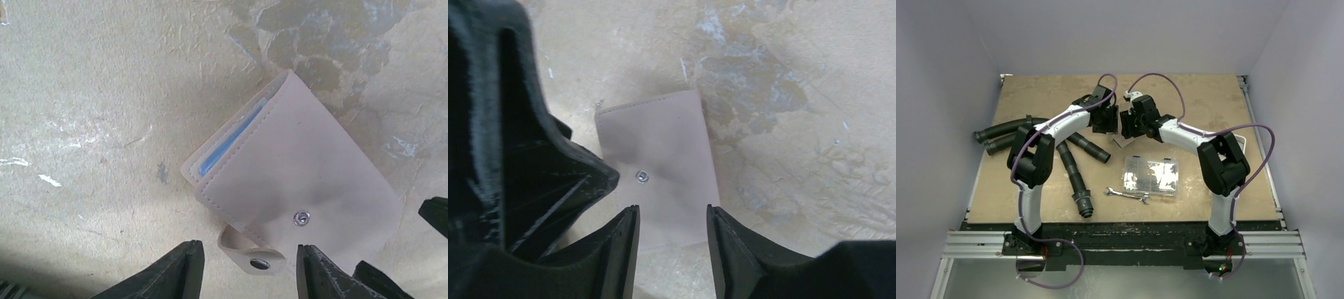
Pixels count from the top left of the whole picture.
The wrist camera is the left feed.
Q1. Checking alignment with the card holder at (298, 191): does the arm go left or right?
A1. right

Q2. Is my end effector aligned on the credit card at (218, 153) inside 5 cm?
A2. yes

Q3. At what distance from the camera does the credit card at (218, 153) appear? [centimetres] Leave out the unit.
A3. 16.6

Q4. Range to the card holder at (298, 191)? [centimetres] Leave out the unit.
A4. 17.1

